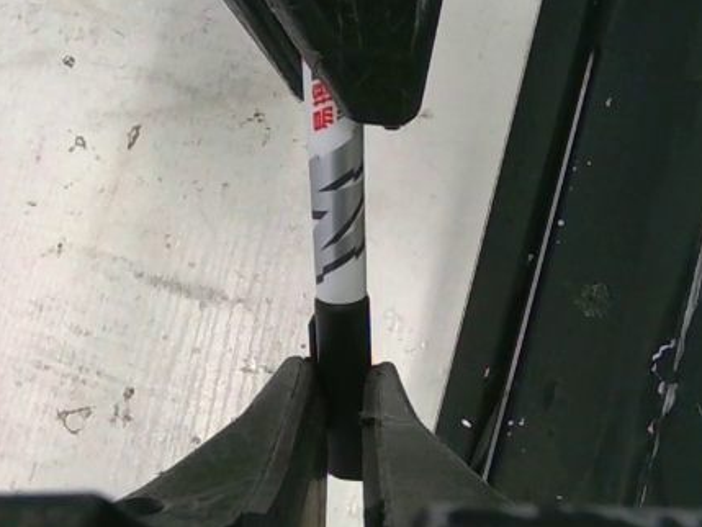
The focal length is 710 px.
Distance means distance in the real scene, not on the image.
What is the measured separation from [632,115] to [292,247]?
158 millimetres

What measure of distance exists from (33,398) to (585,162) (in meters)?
0.255

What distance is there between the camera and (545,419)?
29.1 centimetres

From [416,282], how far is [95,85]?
163 mm

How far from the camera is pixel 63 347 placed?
0.978 ft

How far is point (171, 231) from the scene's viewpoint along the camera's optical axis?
30.4cm

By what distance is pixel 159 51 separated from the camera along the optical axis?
0.315 metres

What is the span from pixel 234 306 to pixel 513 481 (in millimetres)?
137

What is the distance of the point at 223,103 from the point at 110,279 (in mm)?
89

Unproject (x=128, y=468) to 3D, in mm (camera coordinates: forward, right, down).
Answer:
(291, -92, 85)

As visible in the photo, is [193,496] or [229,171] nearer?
[193,496]

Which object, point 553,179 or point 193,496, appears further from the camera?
point 553,179

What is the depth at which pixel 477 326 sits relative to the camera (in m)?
0.298

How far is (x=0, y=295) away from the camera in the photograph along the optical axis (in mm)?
302

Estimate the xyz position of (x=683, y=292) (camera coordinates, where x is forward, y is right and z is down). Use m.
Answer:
(0.295, 0.141, 0.012)

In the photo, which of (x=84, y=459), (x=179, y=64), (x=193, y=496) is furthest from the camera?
(x=179, y=64)

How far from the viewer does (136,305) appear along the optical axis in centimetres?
30.0

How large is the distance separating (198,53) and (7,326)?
14.3 cm

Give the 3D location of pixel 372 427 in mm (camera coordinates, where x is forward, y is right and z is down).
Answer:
(102, 3, 24)

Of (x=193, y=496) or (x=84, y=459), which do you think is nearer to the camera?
(x=193, y=496)

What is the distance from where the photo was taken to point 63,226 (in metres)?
0.305

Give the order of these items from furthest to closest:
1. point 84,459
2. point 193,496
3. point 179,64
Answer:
point 179,64 > point 84,459 > point 193,496

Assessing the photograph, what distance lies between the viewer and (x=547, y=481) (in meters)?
0.287
